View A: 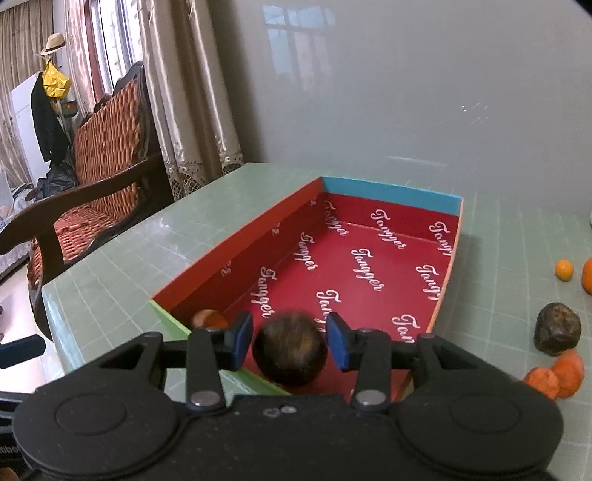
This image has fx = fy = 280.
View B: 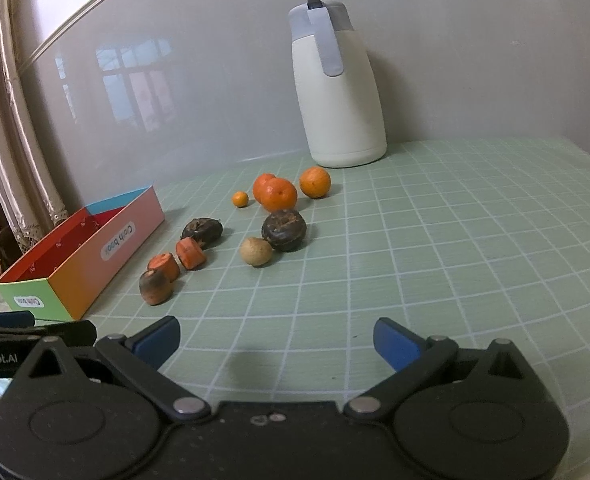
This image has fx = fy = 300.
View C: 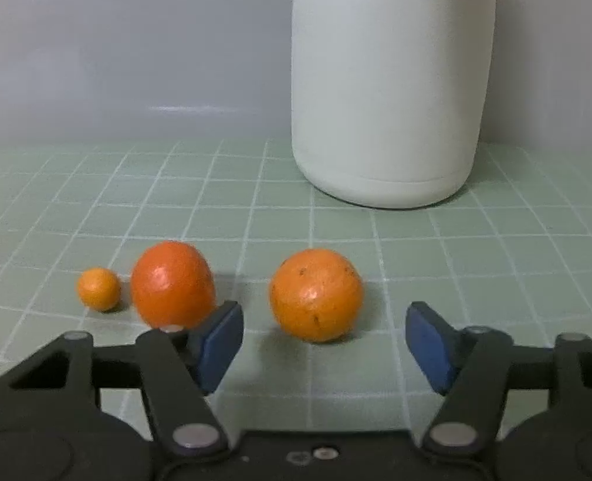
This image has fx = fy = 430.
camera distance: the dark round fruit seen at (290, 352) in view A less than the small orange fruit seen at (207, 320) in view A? yes
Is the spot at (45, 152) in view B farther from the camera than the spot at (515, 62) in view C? yes
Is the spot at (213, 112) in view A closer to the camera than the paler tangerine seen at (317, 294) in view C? no
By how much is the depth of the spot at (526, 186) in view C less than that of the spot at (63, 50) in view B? 20.1cm
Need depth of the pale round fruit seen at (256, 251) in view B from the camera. 24.7cm
